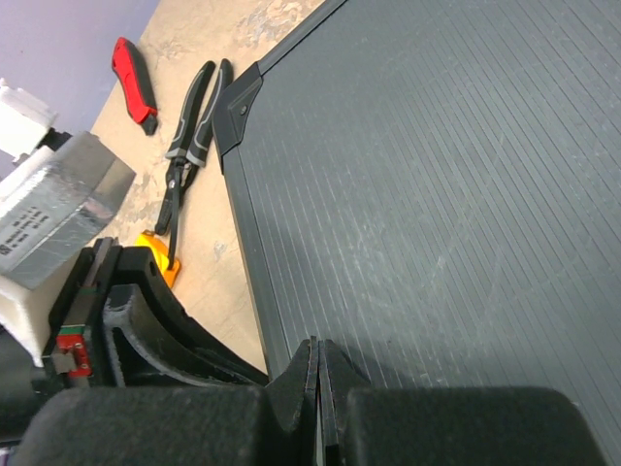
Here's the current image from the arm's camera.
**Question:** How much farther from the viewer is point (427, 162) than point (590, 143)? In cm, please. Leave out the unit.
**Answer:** 2.7

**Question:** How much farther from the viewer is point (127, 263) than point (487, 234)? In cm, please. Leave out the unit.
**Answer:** 6.0

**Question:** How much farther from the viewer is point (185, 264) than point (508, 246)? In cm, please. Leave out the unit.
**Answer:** 25.8

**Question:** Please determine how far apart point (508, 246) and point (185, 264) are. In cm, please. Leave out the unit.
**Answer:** 31.1

